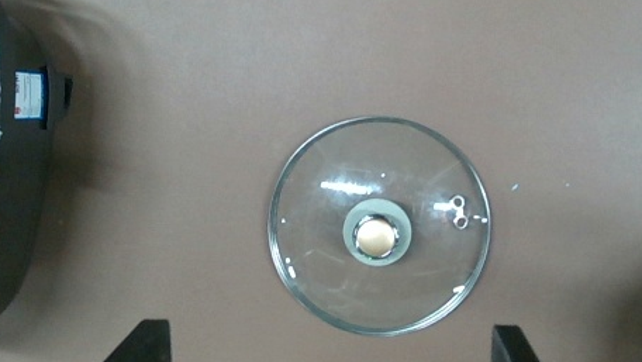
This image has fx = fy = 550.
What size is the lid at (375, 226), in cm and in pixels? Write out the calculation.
Real span ≈ 24.1 cm
Endpoints: (269, 226), (490, 226)
Span in pixels = 490 - 269 = 221 px
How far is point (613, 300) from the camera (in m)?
0.586
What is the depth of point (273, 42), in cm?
59.5
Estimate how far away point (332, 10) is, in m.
0.589
